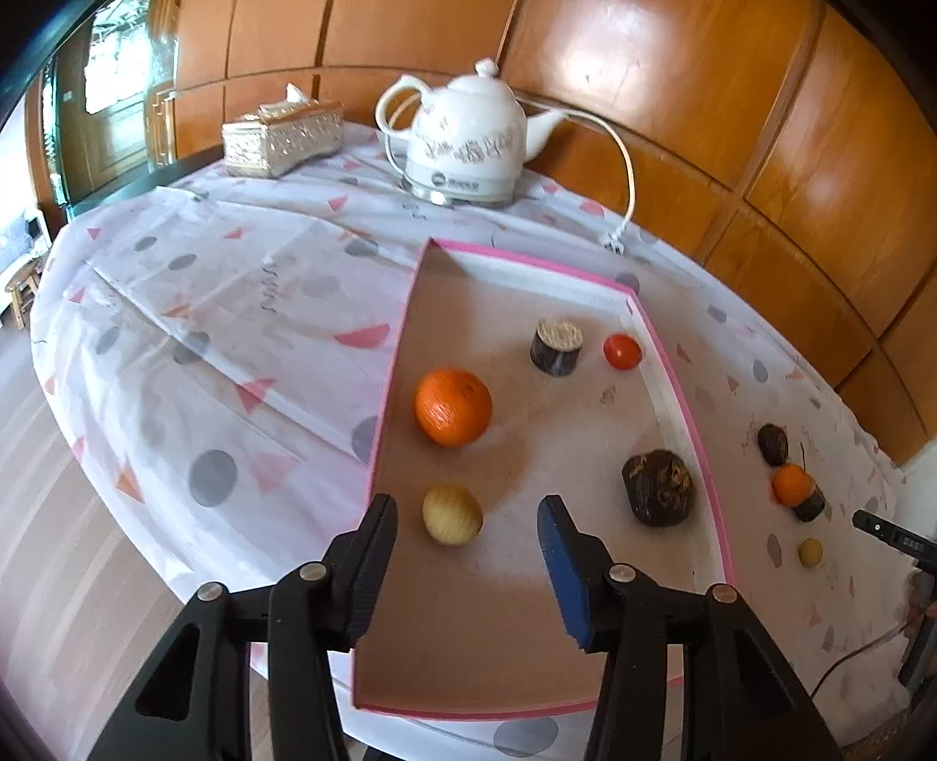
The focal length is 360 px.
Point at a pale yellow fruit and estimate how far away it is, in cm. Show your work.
Location: (451, 515)
Edge pixels: (421, 516), (482, 516)
Size in pixels = 482 - 421 = 61 px
True size ≈ 2.6 cm
Distance = focal length * true size / size in pixels = 360 * 2.6 / 61 = 15.3 cm
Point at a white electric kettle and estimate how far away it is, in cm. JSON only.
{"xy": [469, 140], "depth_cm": 32.1}
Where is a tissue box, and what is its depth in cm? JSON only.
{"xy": [281, 137], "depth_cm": 34.3}
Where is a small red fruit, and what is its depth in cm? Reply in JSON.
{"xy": [622, 350], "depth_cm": 24.5}
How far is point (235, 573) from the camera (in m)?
0.133
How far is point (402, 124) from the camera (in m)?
0.446
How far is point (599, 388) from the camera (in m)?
0.241
